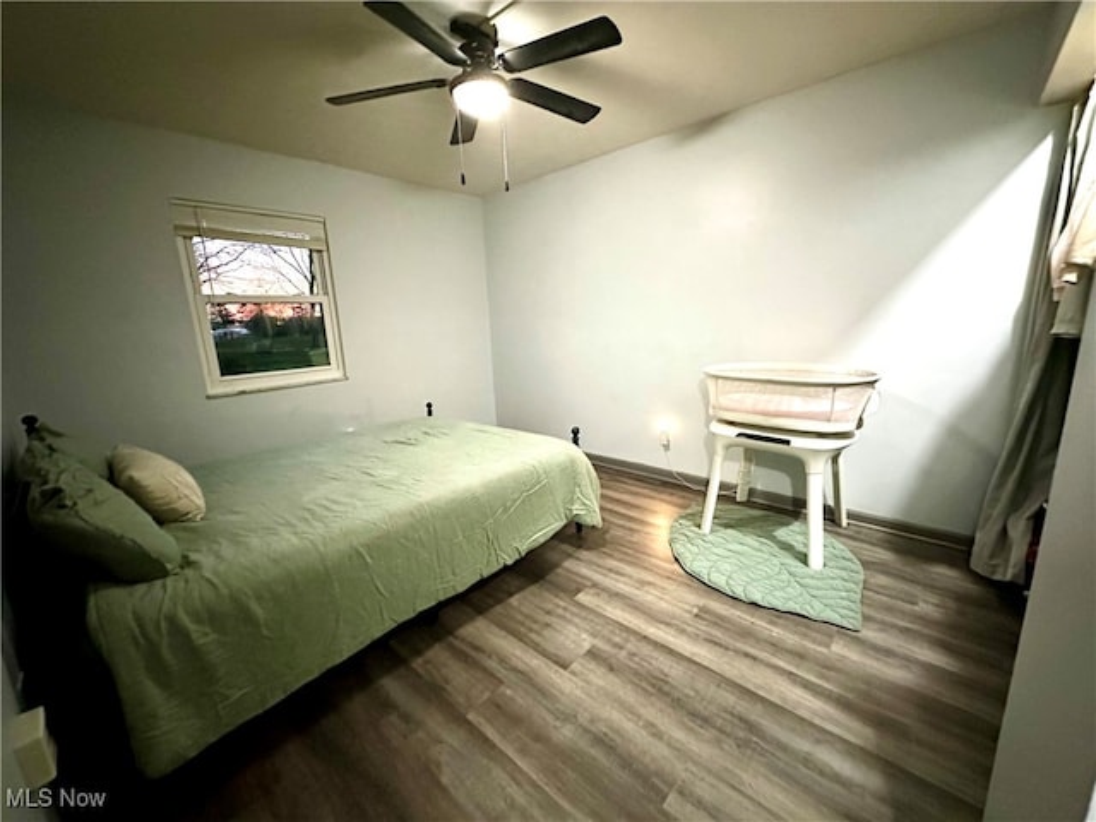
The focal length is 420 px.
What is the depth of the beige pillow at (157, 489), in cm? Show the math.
Edges: (117, 446), (200, 519)
Real size ≈ 41.7 cm
Apparent size = √((200 − 117)² + (519 − 446)²) = 111 px
Distance = focal length × real size ÷ apparent size = 420 × 41.7 ÷ 111 = 157.8 cm
